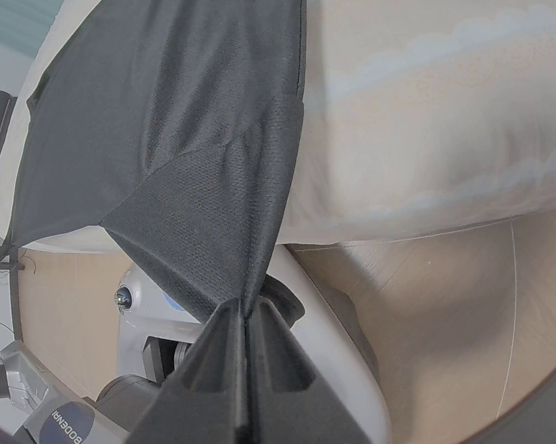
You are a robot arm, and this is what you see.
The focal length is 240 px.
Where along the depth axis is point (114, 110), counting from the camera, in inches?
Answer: The distance between the lens and point (114, 110) is 7.5 in.
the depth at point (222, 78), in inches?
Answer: Looking through the camera, point (222, 78) is about 5.4 in away.
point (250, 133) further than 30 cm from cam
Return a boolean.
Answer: False
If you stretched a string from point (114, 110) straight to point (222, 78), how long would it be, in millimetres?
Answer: A string stretched from point (114, 110) to point (222, 78) would measure 143 mm.
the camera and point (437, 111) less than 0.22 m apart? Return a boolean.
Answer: True
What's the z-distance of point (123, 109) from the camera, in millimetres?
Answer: The z-distance from the camera to point (123, 109) is 183 mm.
